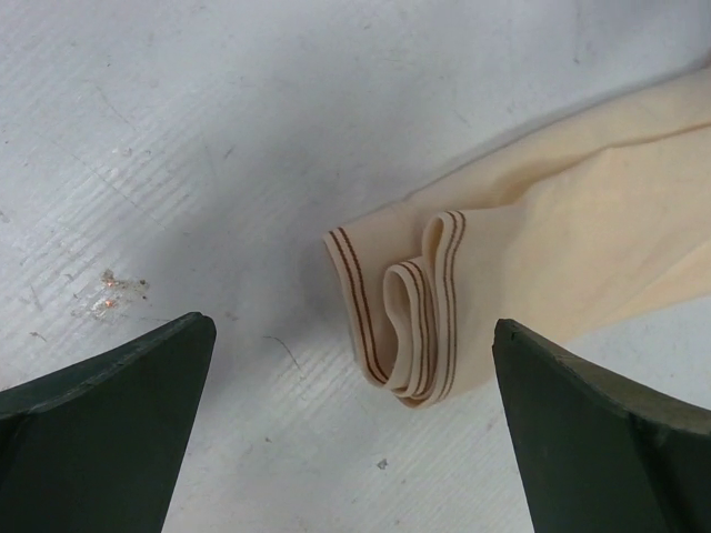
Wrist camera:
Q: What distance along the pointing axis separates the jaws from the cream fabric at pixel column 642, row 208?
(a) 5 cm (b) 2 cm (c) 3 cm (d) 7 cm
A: d
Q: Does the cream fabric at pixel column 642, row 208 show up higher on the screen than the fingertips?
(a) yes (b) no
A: a
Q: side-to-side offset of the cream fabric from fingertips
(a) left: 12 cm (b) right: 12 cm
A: b
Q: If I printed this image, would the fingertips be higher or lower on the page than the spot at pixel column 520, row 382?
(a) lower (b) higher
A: b
